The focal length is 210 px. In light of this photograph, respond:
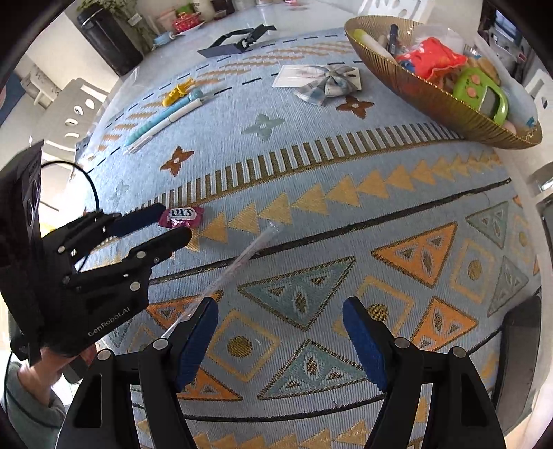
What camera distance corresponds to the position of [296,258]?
0.497ft

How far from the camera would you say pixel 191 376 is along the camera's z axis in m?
0.066

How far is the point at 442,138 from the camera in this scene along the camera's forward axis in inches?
5.96

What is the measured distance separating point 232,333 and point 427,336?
0.145 metres

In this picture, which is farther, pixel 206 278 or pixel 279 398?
pixel 206 278

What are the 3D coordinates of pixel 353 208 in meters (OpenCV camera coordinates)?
(0.056, -0.027, 0.152)

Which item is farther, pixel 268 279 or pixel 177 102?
pixel 177 102

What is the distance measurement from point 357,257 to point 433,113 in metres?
0.150

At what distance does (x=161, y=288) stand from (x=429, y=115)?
11.75 inches

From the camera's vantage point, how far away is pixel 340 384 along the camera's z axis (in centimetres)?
12.2

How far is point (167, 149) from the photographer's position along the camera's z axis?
211mm

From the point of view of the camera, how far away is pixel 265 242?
0.159m

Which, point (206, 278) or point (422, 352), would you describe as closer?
point (422, 352)

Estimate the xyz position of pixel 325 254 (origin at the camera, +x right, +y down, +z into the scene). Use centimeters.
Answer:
(3.3, 0.6, 14.8)

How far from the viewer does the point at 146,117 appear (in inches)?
9.80

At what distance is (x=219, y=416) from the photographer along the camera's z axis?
0.423 ft

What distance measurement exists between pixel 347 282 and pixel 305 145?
0.400ft
